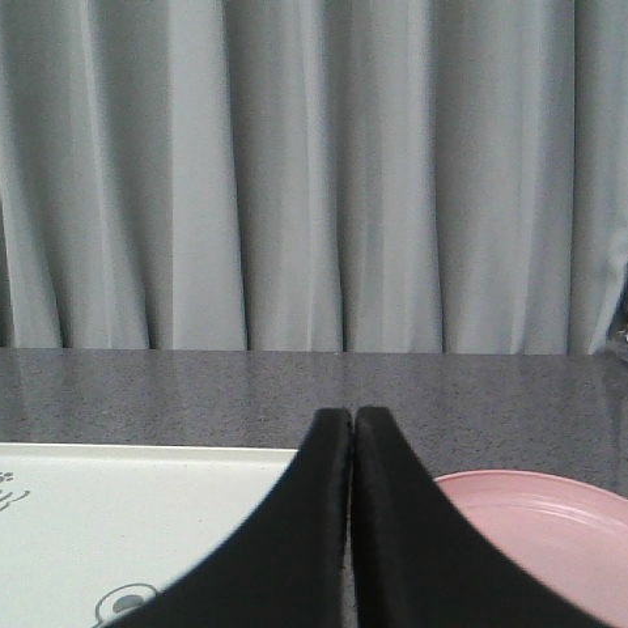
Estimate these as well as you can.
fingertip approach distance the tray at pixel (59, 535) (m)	0.259
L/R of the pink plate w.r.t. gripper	right
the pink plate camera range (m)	0.418
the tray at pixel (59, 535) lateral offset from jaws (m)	0.198 to the left
